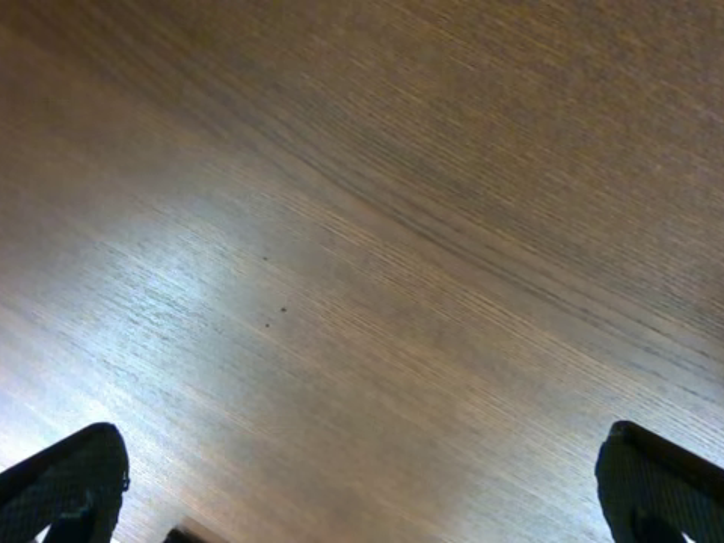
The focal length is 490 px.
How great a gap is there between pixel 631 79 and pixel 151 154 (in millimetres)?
254

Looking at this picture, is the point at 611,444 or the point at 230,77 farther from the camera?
the point at 230,77

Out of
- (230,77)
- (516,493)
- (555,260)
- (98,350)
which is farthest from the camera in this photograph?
(98,350)

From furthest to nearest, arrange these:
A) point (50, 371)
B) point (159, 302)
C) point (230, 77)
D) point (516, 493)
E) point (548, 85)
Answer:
1. point (50, 371)
2. point (159, 302)
3. point (516, 493)
4. point (230, 77)
5. point (548, 85)

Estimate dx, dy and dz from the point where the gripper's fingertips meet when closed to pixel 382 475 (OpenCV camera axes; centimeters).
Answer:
(1.3, 10.0, 22.4)

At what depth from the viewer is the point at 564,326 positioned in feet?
0.82

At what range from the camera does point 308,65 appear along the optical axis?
245mm

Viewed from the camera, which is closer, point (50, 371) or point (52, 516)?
point (52, 516)

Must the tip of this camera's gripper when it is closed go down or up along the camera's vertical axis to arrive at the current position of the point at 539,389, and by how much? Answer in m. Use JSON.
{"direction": "down", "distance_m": 0.031}

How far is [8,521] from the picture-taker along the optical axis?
65 mm

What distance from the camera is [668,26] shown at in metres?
0.20

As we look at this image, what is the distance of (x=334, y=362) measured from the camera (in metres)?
0.30

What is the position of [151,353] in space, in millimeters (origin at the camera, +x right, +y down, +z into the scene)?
(-147, 58, 345)

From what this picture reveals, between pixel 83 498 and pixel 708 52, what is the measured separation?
0.829ft

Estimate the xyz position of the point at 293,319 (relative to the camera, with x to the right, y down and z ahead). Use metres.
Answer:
(-0.041, 0.029, 0.298)

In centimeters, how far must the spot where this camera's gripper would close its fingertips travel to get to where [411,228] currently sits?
17.3

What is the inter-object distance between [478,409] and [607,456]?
0.20 meters

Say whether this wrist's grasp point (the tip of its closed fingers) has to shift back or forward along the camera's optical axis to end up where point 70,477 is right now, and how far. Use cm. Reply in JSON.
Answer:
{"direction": "back", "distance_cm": 1.7}

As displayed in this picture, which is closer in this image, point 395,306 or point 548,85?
point 548,85

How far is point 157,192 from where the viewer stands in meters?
0.30

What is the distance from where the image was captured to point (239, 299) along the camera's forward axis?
0.31 meters

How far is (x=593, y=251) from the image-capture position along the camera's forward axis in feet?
0.76

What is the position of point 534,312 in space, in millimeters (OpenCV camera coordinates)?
(90, 21, 252)

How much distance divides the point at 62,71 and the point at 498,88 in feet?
0.82

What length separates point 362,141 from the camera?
25.0 cm

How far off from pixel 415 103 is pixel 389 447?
20.6 centimetres

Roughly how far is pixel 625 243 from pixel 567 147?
0.175 ft
